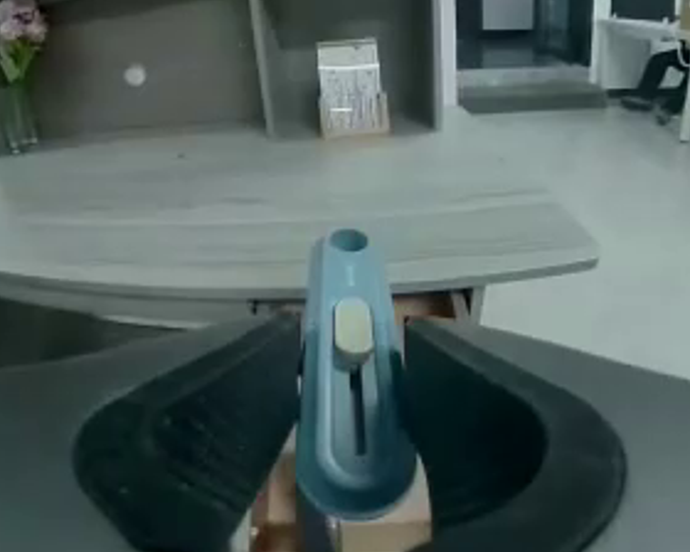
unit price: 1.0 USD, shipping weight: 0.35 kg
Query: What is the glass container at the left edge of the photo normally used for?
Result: Holding flowers
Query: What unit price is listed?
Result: The unit price listed is 1.0 USD.
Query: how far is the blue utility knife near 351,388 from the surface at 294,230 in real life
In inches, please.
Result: The distance from the surface at 294,230 to the blue utility knife near 351,388 is 9.3 in.
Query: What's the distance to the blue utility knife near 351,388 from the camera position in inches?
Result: The depth of the blue utility knife near 351,388 is 4.6 in.
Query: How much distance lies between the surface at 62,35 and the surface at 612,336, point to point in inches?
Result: The 3D distance between the surface at 62,35 and the surface at 612,336 comes to 63.0 in.
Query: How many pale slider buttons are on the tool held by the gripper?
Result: There is one slider button.
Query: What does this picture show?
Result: A dark gripper holds a blue tool with a pale slider in front of a wood-grain desk with an open drawer below, in a room with a light floor.
